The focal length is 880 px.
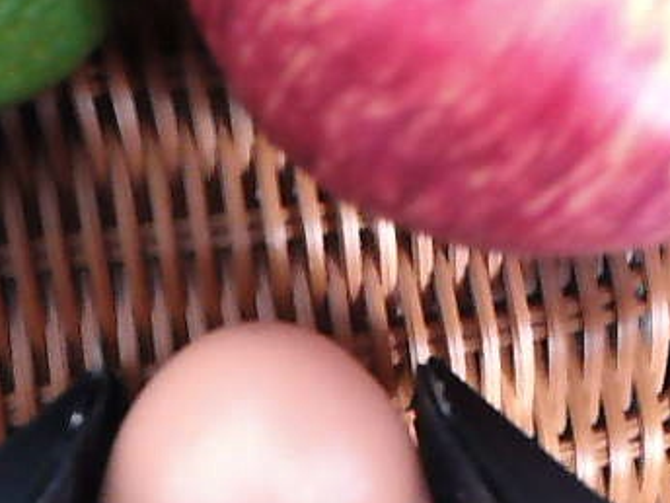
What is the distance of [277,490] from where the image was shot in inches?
3.86

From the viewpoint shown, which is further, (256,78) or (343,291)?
(343,291)

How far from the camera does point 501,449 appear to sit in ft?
0.34

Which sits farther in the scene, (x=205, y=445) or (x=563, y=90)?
(x=205, y=445)

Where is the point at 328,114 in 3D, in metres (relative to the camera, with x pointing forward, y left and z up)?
(0.067, 0.000, 0.011)

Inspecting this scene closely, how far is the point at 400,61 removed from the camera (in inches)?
2.35

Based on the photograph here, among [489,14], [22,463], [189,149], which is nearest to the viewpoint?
[489,14]

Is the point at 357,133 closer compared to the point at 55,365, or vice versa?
the point at 357,133

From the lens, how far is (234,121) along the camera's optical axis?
0.12m

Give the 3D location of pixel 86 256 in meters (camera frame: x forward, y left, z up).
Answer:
(0.126, 0.036, -0.001)

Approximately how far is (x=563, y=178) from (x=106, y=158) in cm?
7.9

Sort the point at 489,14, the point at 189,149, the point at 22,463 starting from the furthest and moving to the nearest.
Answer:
1. the point at 189,149
2. the point at 22,463
3. the point at 489,14

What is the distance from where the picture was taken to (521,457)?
3.97 inches

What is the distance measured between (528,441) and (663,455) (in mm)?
46

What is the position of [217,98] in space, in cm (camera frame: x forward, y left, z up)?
(12.5, 1.7, 2.2)

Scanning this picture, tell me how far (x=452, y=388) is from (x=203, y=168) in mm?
46

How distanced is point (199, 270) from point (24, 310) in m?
0.03

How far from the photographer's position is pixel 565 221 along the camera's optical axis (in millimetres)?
68

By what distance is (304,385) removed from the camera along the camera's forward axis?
0.342 feet

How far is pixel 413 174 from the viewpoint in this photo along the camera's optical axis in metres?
0.07

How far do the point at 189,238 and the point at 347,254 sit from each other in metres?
0.02

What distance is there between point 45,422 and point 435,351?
0.06m

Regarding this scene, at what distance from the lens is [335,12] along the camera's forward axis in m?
0.06
